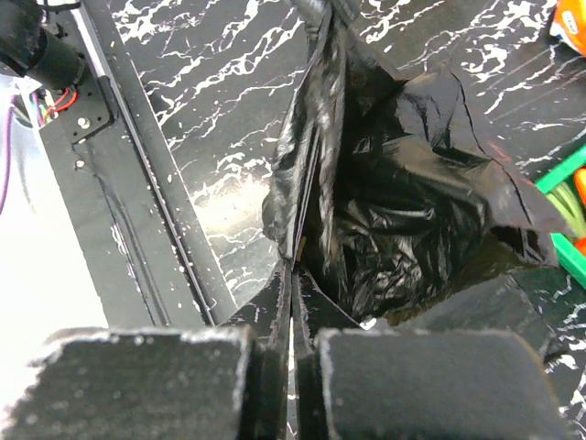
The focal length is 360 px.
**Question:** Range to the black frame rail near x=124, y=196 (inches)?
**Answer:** 18.1 in

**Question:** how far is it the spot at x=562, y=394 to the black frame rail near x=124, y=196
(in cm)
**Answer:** 53.2 cm

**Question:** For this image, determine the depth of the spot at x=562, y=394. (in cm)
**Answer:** 34.3 cm

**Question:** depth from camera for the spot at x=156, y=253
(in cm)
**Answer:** 44.3 cm

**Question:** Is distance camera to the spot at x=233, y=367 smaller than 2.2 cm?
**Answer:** nope

